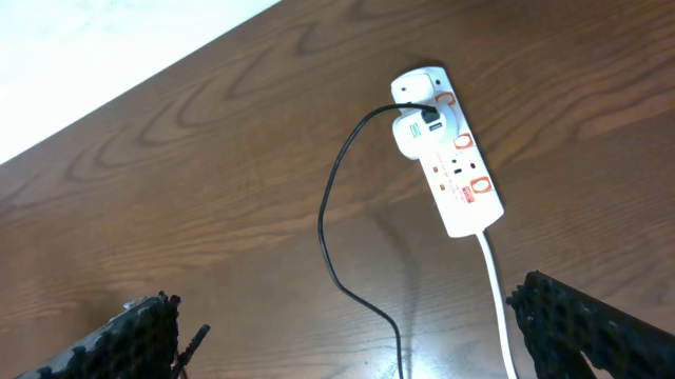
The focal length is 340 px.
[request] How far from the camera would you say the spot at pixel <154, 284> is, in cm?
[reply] 56.4cm
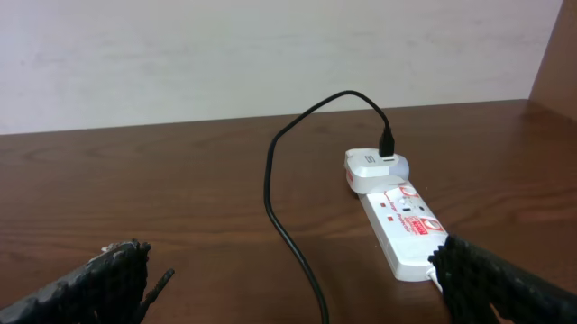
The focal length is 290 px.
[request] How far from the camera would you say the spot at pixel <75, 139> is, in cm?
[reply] 58.2cm
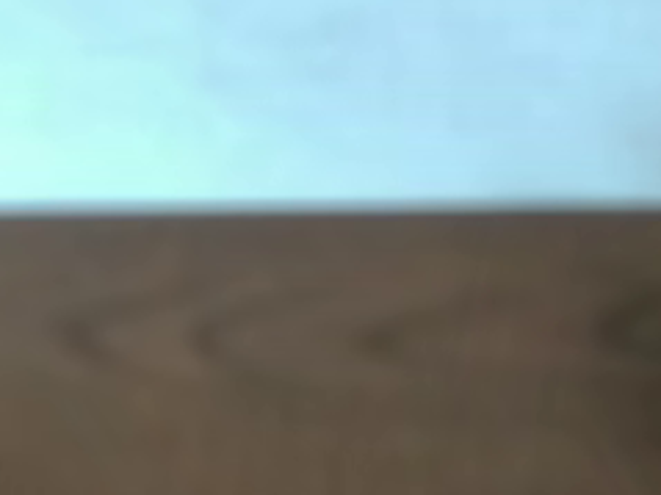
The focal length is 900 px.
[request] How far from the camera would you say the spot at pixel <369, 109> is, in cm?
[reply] 53.9cm
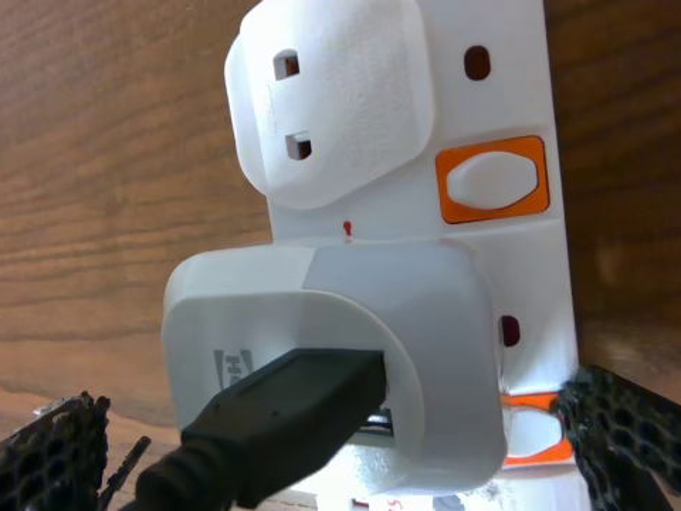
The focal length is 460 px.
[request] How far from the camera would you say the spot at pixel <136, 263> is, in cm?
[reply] 17.0cm
